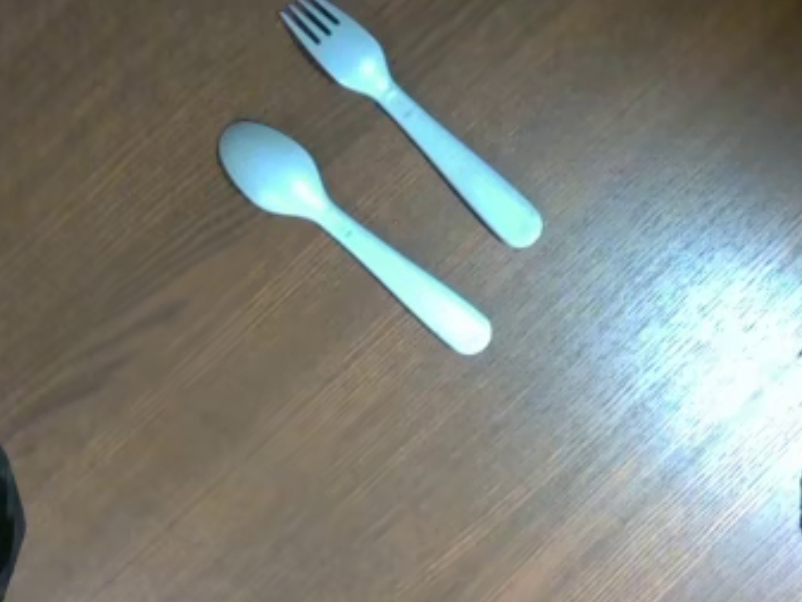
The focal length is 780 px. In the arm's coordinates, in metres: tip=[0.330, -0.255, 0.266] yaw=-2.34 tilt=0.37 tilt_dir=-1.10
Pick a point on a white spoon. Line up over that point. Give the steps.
White spoon: pixel (267, 162)
Spot straight below the gripper: (320, 237)
Gap right in the picture ≈ -0.024 m
Gap up in the picture ≈ 0.035 m
Picture right, in the arm's axes = (cos(yaw), sin(yaw)) = (cos(-2.34), sin(-2.34)) = (-0.696, -0.718)
Picture up, in the arm's axes = (-sin(yaw), cos(yaw)) = (0.718, -0.696)
Move = gap right · picture right + gap up · picture up = -0.024 · (-0.696, -0.718) + 0.035 · (0.718, -0.696) = (0.042, -0.007) m
New position = tip + move = (0.330, -0.255) + (0.042, -0.007) = (0.372, -0.262) m
Length of the move = √(0.042² + (-0.007)²) = 0.043 m
Lined up to begin with (within 0.02 m)? 0.043 ≥ 0.02, so no
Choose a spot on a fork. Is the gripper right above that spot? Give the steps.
Fork: pixel (331, 34)
Spot straight below the gripper: (320, 237)
Gap right in the picture ≈ 0.005 m
Gap up in the picture ≈ 0.094 m
Picture right, in the arm's axes = (cos(yaw), sin(yaw)) = (cos(-2.34), sin(-2.34)) = (-0.696, -0.718)
Picture up, in the arm's axes = (-sin(yaw), cos(yaw)) = (0.718, -0.696)
Move = gap right · picture right + gap up · picture up = 0.005 · (-0.696, -0.718) + 0.094 · (0.718, -0.696) = (0.064, -0.069) m
New position = tip + move = (0.330, -0.255) + (0.064, -0.069) = (0.394, -0.324) m
Length of the move = √(0.064² + (-0.069)²) = 0.094 m
Lined up (within 0.02 m)? 0.094 ≥ 0.02, so no
